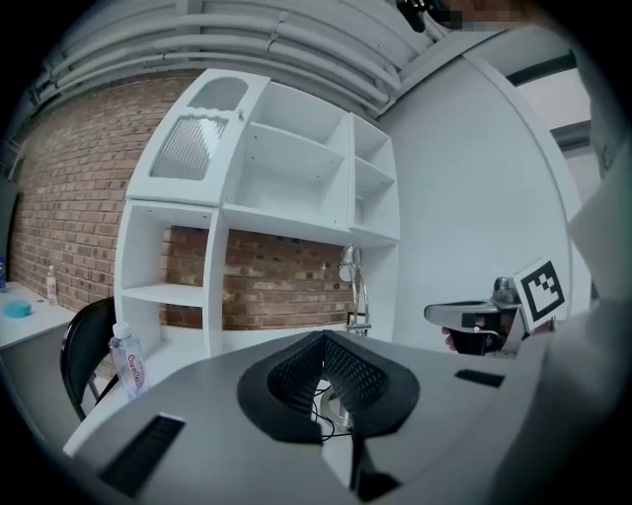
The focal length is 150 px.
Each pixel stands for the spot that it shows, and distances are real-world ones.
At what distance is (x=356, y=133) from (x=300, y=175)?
0.412 meters

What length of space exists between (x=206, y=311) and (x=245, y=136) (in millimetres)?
563

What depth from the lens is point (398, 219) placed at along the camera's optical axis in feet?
2.058

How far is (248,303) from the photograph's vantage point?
62.2cm

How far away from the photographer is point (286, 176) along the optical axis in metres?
0.670

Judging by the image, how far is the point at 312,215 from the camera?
71.6 centimetres

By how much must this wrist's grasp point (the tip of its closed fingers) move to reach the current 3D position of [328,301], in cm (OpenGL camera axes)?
(5.1, -20.8, -69.1)

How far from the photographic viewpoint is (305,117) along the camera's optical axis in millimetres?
607

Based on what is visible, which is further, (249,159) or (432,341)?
(432,341)

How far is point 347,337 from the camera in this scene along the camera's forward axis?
95 mm

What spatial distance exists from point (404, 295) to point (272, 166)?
1072mm

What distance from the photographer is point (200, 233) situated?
1.801 feet

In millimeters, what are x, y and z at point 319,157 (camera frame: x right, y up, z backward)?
(7, 400, -549)

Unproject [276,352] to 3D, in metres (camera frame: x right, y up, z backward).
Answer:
(-0.023, -0.055, -0.073)

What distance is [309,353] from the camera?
8.4cm

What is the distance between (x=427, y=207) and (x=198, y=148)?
114.2 cm

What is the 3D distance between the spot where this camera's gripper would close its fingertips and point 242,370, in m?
0.070

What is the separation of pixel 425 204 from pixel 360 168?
548 mm

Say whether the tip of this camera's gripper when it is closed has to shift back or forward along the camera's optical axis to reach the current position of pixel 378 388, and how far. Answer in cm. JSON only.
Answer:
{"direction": "back", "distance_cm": 5.7}

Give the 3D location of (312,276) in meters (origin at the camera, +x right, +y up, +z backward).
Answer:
(-0.027, -0.117, -0.769)

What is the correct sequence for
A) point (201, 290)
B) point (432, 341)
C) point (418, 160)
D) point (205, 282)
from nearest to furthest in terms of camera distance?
point (205, 282), point (201, 290), point (432, 341), point (418, 160)

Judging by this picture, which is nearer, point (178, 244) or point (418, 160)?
point (178, 244)

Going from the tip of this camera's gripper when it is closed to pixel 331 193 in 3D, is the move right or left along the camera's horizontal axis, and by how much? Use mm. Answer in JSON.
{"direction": "right", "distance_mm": 51}

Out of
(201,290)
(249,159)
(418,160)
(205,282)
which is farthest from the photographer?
(418,160)

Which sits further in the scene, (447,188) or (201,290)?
(447,188)

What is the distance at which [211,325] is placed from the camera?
0.335 metres

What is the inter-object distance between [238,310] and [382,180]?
91.2 cm
